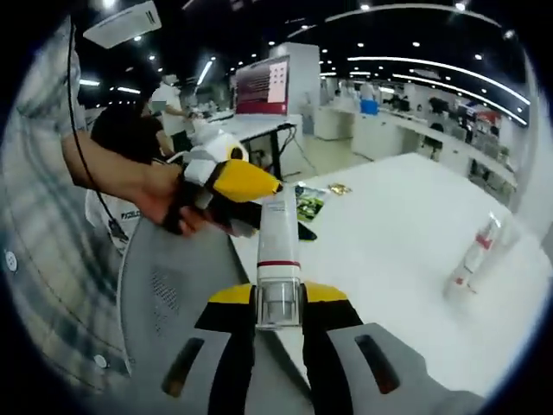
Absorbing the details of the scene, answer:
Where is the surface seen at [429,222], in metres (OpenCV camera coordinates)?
(0.416, 0.051, 0.377)

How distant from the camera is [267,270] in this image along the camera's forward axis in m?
0.106

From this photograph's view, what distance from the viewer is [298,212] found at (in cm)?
45.2

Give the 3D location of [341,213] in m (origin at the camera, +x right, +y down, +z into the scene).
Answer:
(0.159, 0.024, 0.439)

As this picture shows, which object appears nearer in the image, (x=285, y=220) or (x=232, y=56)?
(x=285, y=220)

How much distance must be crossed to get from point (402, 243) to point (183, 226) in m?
0.420

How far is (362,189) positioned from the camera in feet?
1.760

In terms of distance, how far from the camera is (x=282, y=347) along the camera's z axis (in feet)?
0.657

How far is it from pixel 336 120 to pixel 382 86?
9.480 feet

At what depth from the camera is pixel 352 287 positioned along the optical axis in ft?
0.884

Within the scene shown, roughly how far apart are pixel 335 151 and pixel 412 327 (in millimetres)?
3120

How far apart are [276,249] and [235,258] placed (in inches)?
10.57

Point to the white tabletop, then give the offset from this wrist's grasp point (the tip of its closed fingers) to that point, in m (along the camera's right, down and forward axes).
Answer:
(406, 259), offset (0.253, 0.059, 0.169)

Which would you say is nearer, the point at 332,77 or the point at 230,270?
the point at 230,270

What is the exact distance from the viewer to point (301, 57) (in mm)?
3522

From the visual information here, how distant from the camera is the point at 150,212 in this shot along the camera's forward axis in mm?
200

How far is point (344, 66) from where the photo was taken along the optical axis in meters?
4.155

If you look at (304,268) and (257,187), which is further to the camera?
(304,268)
